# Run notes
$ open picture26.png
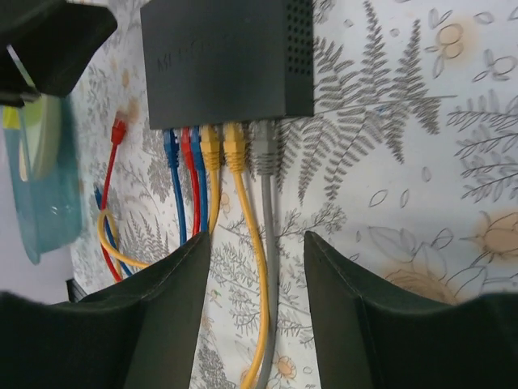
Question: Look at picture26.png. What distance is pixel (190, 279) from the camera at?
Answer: 107 mm

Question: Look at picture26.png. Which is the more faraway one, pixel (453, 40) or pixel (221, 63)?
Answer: pixel (221, 63)

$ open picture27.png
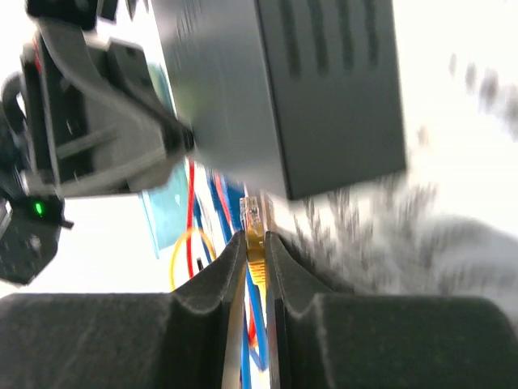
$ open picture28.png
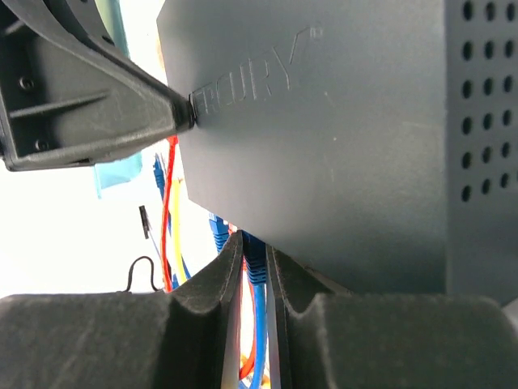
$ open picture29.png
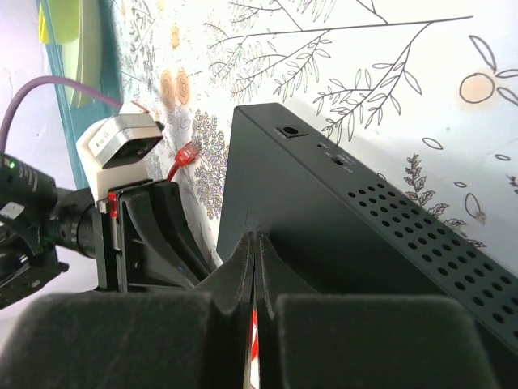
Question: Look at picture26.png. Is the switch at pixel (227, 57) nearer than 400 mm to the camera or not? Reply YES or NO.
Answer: YES

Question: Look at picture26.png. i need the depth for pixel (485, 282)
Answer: 132 mm

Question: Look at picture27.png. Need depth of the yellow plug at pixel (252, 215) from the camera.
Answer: 139 mm

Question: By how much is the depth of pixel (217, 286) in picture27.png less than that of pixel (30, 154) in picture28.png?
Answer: 63 mm

